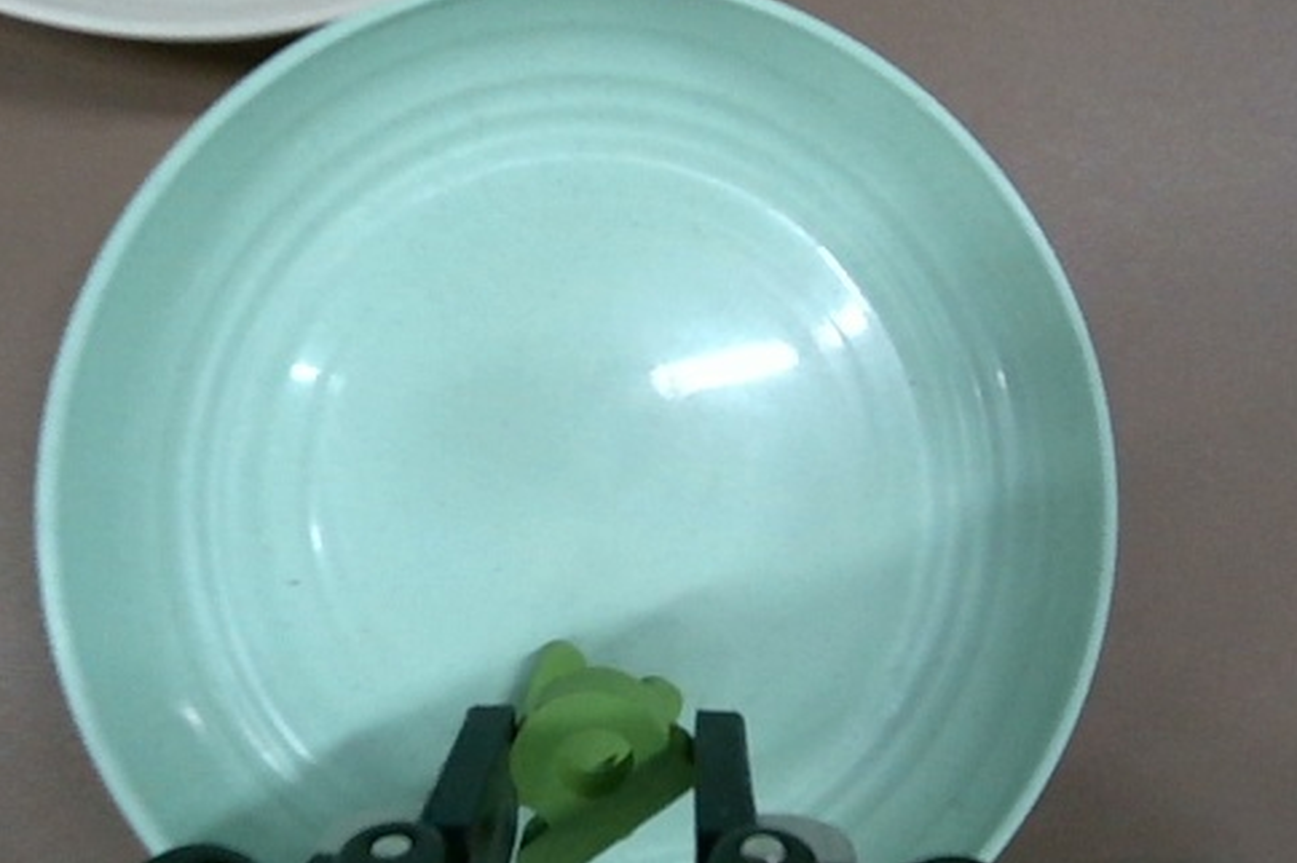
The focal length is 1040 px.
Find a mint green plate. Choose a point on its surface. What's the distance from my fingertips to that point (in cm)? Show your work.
Where the fingertips would meet: pixel (602, 801), depth: about 16.4 cm
Mint green plate: pixel (580, 304), depth: about 21.2 cm
Ahead = object depth - fingertip depth = 21.2 - 16.4 = 4.8 cm
Right of the fingertips: about -0.7 cm
Down from the fingertips: about -8.3 cm
Total distance = sqrt(ahead^2 + right^2 + down^2) = sqrt(4.8^2 + (-0.7)^2 + (-8.3)^2) = 9.6 cm
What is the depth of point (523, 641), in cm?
20.2
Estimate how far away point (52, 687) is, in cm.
18.9
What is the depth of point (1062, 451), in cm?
21.4
